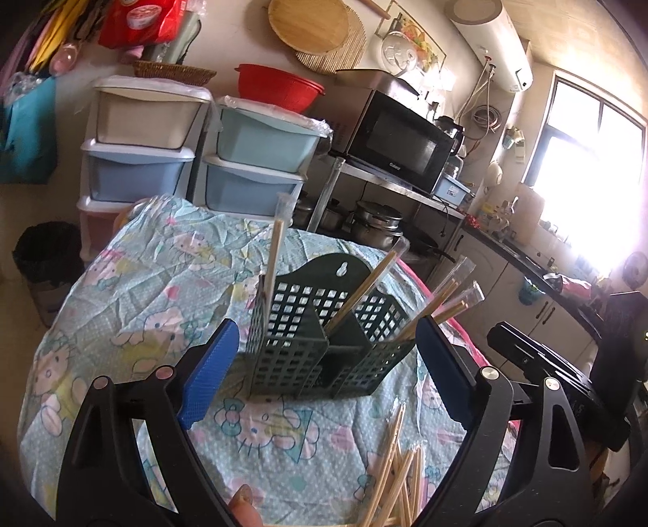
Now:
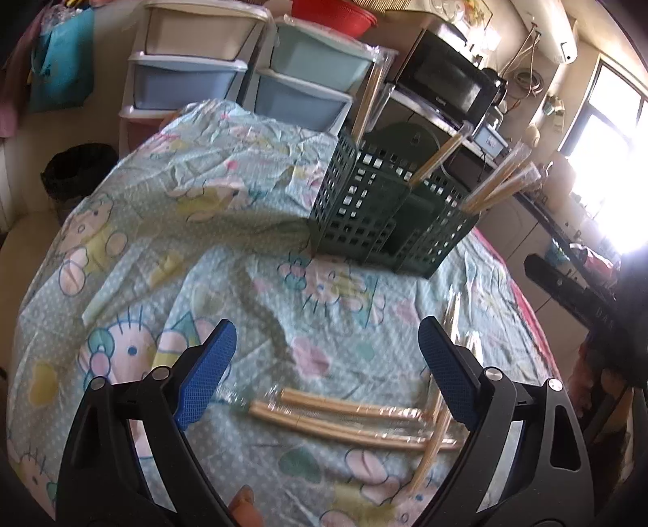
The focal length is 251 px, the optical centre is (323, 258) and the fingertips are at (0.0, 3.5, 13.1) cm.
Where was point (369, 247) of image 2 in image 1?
[300, 386]
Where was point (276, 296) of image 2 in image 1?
[214, 444]
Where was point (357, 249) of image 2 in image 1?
[289, 388]
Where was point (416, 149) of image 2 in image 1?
[343, 279]
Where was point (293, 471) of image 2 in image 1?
out of view
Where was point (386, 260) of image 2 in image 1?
[321, 391]
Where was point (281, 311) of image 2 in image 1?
[219, 457]
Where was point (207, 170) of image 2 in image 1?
[149, 303]
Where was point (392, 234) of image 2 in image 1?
[320, 374]
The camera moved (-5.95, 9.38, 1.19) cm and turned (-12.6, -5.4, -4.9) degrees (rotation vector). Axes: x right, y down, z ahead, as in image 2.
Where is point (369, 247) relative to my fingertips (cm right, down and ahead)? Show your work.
Match in image 1: (300, 386)
Lens distortion: too large to triangulate
Depth by eye ≈ 26.7 cm
Right of the camera = (x − centre x) × depth / focal length = (369 − 323) × 26.7 / 251 = 4.9 cm
Down from the camera = (y − centre y) × depth / focal length = (247 − 258) × 26.7 / 251 = -1.2 cm
From the fingertips = (right, down, depth) − fingertips = (4.9, -1.2, 26.7) − (0.0, 3.5, 13.1) = (4.9, -4.7, 13.6) cm
Between the fingers? no
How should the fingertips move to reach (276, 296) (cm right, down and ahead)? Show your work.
Match in image 1: (214, 444)
Lens distortion: too large to triangulate
Depth by eye ≈ 20.4 cm
Right of the camera = (x − centre x) × depth / focal length = (276 − 323) × 20.4 / 251 = -3.8 cm
Down from the camera = (y − centre y) × depth / focal length = (296 − 258) × 20.4 / 251 = 3.1 cm
From the fingertips = (right, down, depth) − fingertips = (-3.8, 3.1, 20.4) − (0.0, 3.5, 13.1) = (-3.8, -0.4, 7.3) cm
Between the fingers? no
